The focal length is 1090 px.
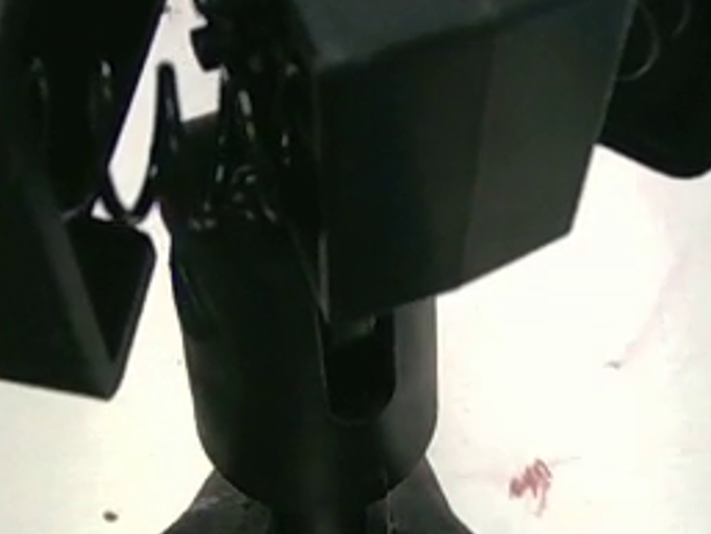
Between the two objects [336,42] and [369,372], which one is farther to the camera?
[369,372]

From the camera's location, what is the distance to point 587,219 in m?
0.395

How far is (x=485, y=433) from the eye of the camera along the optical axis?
0.368 metres

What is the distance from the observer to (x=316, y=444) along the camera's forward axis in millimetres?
102

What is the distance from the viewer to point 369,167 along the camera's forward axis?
0.062 metres

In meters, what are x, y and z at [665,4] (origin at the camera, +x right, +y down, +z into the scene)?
(0.023, -0.019, 0.080)

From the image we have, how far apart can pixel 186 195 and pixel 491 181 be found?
26 mm

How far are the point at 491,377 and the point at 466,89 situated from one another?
1.058 feet

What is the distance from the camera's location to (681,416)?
0.360 m

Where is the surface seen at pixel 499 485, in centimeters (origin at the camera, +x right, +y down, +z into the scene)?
(4.8, 7.3, 36.0)

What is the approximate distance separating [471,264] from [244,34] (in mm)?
21

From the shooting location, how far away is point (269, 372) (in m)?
0.095

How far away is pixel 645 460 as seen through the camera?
35.6 centimetres

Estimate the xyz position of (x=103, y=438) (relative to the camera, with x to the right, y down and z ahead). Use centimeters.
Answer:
(-9.0, 6.1, 38.7)

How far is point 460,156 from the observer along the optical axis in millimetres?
63

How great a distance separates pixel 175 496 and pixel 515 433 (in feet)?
0.391

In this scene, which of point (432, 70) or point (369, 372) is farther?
point (369, 372)

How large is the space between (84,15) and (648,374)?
329 mm

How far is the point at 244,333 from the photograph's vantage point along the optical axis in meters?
0.091

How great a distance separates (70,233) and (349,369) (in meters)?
0.037
